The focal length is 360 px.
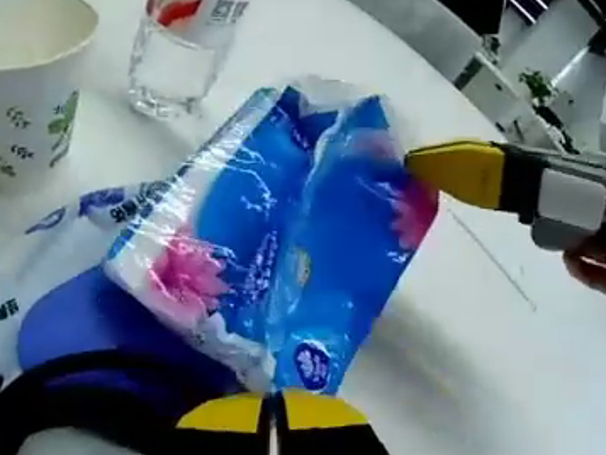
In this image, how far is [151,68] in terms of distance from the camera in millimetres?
185

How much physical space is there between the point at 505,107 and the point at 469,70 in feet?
1.45

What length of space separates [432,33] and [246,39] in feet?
2.47

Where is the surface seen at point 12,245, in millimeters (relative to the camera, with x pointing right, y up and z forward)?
(-128, -8, 121)

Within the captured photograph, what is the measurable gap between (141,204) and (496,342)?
0.993 ft

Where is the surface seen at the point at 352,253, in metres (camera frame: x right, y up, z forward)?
(0.022, -0.012, 0.162)

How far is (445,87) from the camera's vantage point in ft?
2.40

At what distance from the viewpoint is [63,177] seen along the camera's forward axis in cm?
15.6

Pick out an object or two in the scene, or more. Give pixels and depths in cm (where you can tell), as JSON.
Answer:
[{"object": "blue-and-white pouch", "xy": [90, 318], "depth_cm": 12.0}, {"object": "coiled black cable", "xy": [61, 415]}, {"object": "paper cup", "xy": [26, 58]}, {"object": "blue tissue pack", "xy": [280, 236]}]

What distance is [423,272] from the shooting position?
0.27 m

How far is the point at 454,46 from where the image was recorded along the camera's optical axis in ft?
2.83

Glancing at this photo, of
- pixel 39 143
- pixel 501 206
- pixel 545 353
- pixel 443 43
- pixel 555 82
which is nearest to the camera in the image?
pixel 39 143

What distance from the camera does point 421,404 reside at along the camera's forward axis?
197 millimetres

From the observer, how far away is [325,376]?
5.53 inches

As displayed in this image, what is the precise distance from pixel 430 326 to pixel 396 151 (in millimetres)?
140

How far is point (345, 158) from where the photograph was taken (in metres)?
0.16

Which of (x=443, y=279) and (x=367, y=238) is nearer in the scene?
(x=367, y=238)

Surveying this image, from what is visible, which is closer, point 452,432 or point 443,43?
point 452,432
